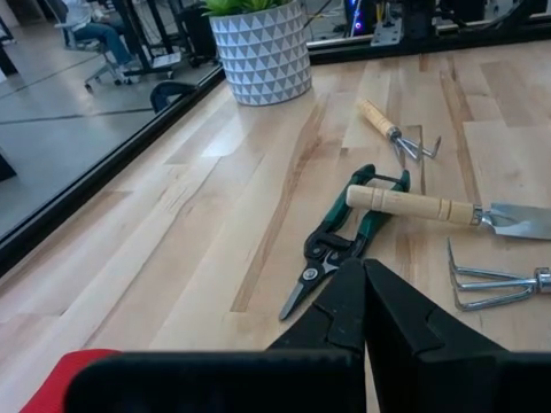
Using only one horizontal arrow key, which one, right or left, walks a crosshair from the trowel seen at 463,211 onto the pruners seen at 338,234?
Left.
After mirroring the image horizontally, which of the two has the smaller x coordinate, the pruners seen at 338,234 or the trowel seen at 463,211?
The trowel.
